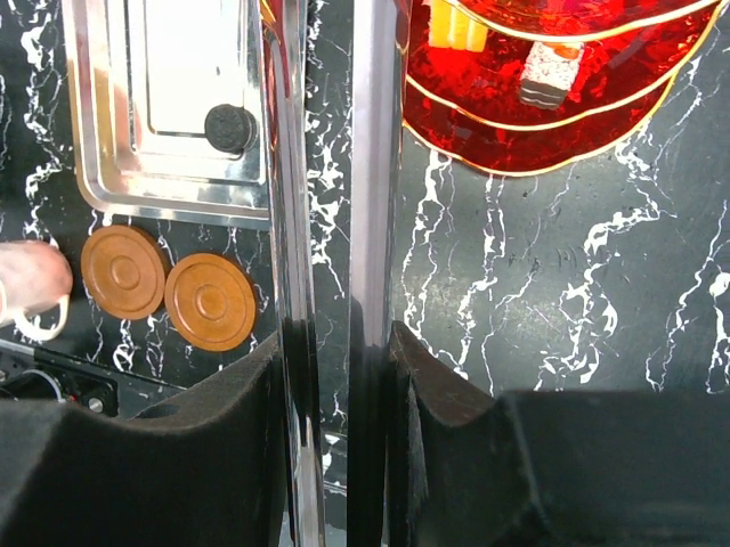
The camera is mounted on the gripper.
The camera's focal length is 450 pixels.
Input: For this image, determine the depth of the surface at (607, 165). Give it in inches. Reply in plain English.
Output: About 14.7 inches.
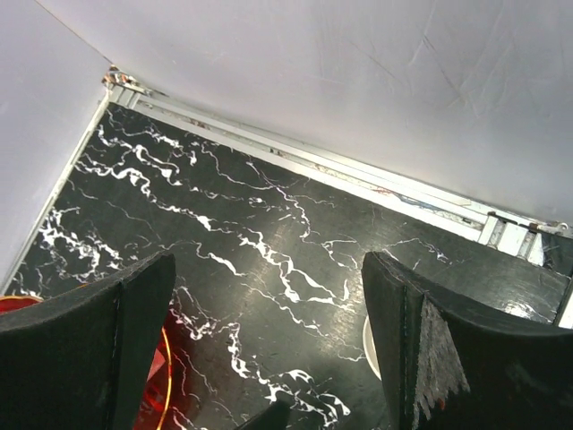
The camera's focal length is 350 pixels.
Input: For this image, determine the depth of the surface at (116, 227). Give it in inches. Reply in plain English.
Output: About 21.2 inches.
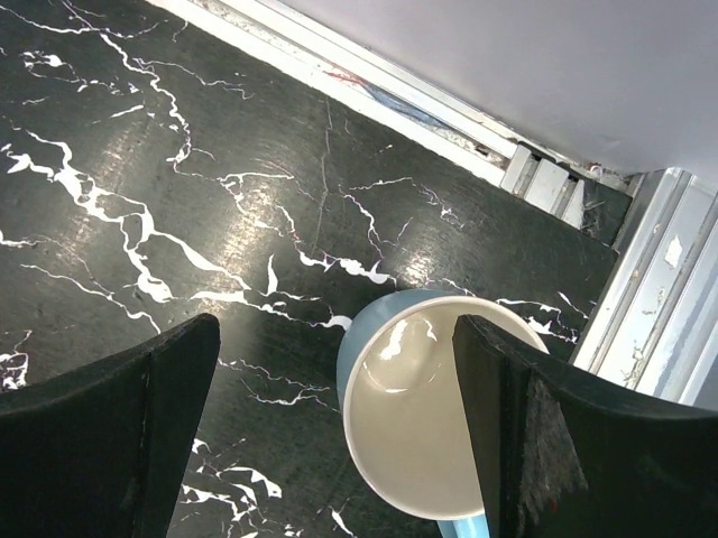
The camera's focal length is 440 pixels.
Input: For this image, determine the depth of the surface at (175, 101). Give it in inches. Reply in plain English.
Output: About 9.5 inches.
